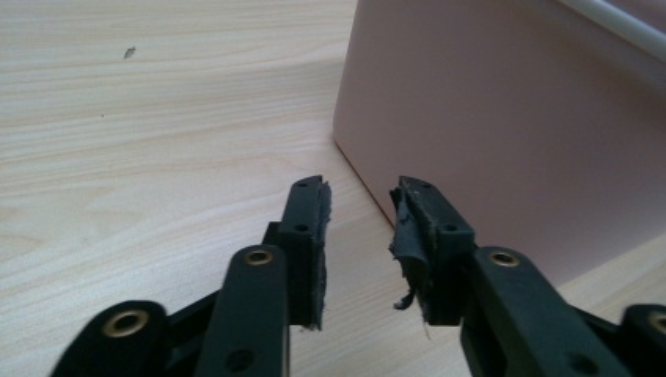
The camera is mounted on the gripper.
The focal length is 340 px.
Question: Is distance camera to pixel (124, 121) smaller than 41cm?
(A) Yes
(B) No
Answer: A

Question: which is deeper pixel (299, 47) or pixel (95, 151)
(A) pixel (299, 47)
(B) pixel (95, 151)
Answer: A

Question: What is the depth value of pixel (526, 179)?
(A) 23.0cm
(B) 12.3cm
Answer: B

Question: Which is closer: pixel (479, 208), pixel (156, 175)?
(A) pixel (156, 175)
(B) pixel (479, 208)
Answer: B

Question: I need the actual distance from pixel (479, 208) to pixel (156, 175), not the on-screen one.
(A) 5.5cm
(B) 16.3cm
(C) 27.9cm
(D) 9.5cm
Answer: B

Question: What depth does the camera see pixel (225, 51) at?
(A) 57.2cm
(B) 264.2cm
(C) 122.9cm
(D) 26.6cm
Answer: D

